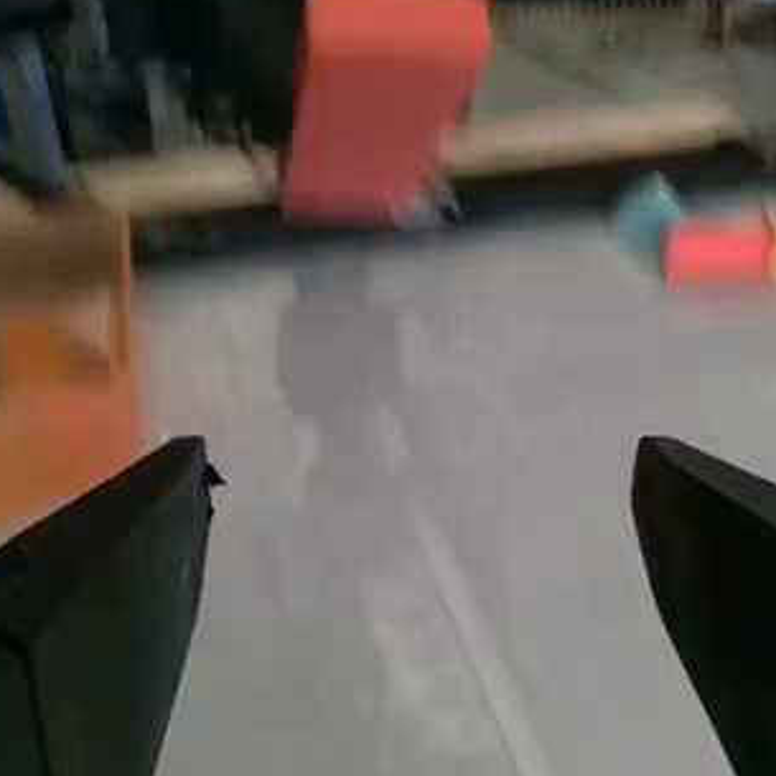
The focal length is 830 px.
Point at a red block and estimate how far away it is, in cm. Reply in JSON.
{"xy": [398, 26], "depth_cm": 12.9}
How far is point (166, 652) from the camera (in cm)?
9.3
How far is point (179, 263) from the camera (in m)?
0.572
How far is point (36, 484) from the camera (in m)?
0.375
